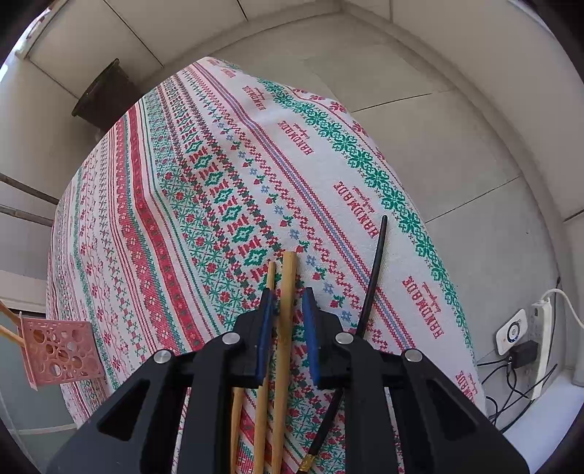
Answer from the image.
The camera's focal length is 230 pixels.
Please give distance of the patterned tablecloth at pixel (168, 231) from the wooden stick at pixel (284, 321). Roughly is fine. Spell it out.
eleven centimetres
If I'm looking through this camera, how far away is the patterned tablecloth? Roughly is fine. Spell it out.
sixteen centimetres
